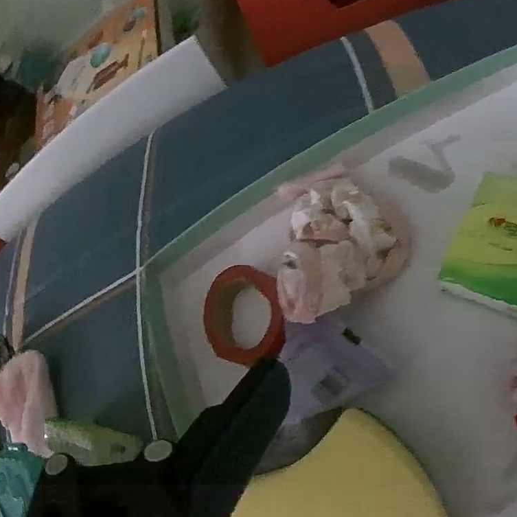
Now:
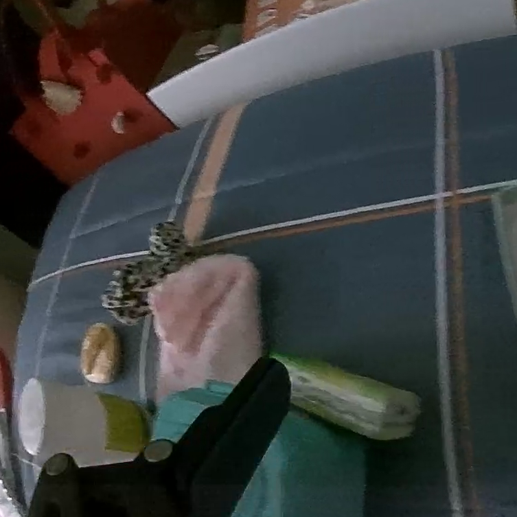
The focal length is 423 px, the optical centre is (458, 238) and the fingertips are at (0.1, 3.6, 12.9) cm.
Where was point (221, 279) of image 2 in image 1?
[25, 371]
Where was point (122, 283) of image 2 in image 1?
out of view
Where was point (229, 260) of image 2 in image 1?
[28, 355]
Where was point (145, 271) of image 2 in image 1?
out of view
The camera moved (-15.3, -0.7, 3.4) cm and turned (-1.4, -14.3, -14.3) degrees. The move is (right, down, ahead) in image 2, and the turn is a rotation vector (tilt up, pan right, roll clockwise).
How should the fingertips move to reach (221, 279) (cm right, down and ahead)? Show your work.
Same point in image 1: (25, 371)
Lens distortion: too large to triangulate
Depth ≈ 23.2 cm
Right of the camera ≈ -14.7 cm
Down from the camera ≈ 2.5 cm
From the fingertips = (right, down, depth) - fingertips = (-14.7, 2.5, 23.2) - (0.1, 3.6, 12.9) = (-14.8, -1.1, 10.3) cm
If I closed now, would that point be between the fingertips? no
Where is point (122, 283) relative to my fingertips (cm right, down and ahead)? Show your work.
Same point in image 1: out of view, so can't triangulate
Depth ≈ 21.0 cm
Right of the camera ≈ -21.9 cm
Down from the camera ≈ 2.9 cm
From the fingertips = (right, down, depth) - fingertips = (-21.9, 2.9, 21.0) - (0.1, 3.6, 12.9) = (-22.0, -0.7, 8.1) cm
If I closed now, would that point be between the fingertips? no
